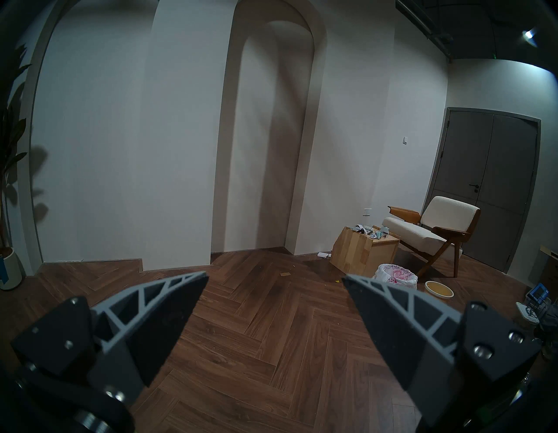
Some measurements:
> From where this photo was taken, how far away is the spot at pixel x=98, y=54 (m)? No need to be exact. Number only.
1.0
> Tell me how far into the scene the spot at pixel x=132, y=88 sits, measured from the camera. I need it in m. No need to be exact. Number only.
1.2
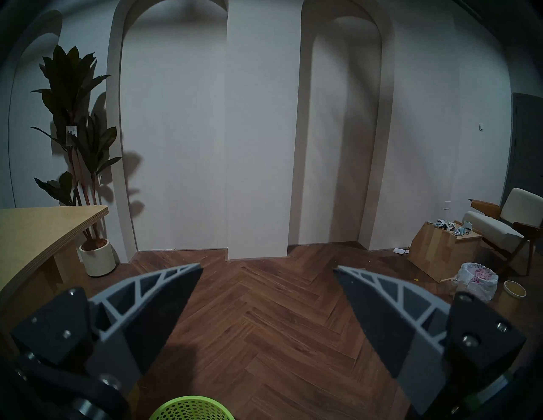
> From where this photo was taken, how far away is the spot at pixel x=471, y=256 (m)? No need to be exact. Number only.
1.3
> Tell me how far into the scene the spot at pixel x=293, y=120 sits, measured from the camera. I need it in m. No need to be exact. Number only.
1.4
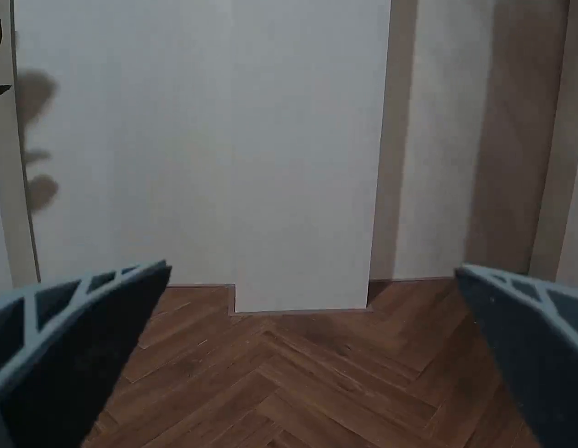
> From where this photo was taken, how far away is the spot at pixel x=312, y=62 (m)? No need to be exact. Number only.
1.4
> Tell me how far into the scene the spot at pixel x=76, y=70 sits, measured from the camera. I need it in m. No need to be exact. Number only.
1.5
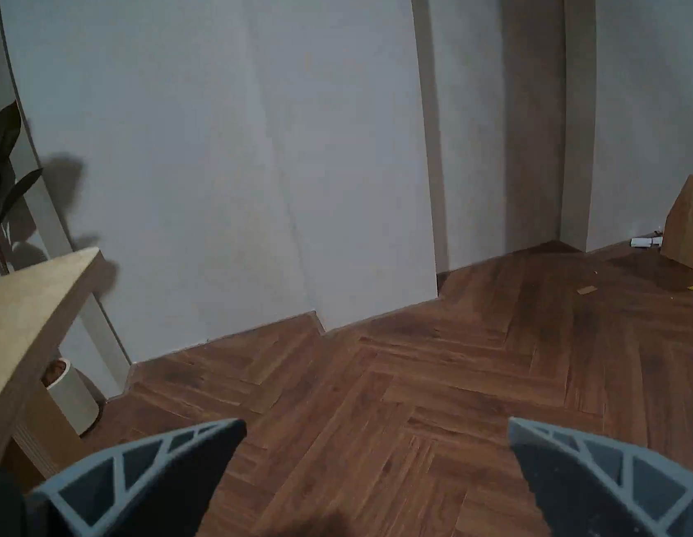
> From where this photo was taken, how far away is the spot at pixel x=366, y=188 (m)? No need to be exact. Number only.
1.4
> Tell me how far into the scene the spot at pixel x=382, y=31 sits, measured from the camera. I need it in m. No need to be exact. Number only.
1.3
